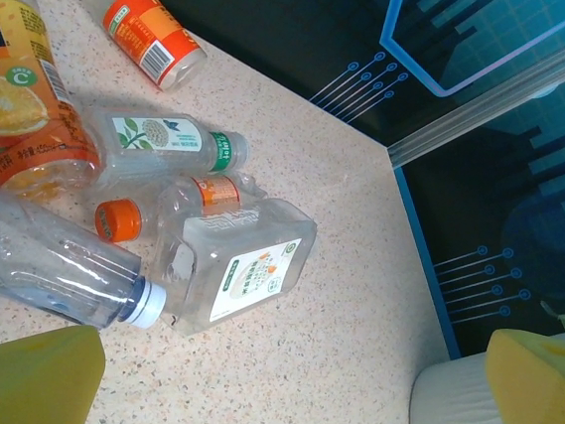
the surface at (148, 92) z distance from camera (inches) ... 15.5
depth to the green-capped bottle at pixel (164, 145) (inches) ... 12.0
the orange juice bottle at pixel (20, 107) observed depth (inches) ... 9.3
the surface at (350, 389) depth estimate (inches) ... 17.0
depth order the surface at (456, 236) vs the surface at (235, 325) - farther ... surface at (456, 236)
distance to the surface at (471, 178) minus distance to the surface at (224, 45) (inches) ... 8.1
line length the green-capped bottle at pixel (164, 145) to the orange juice bottle at pixel (20, 107) (inches) ... 3.8
camera depth of the surface at (232, 202) (inches) ... 13.2
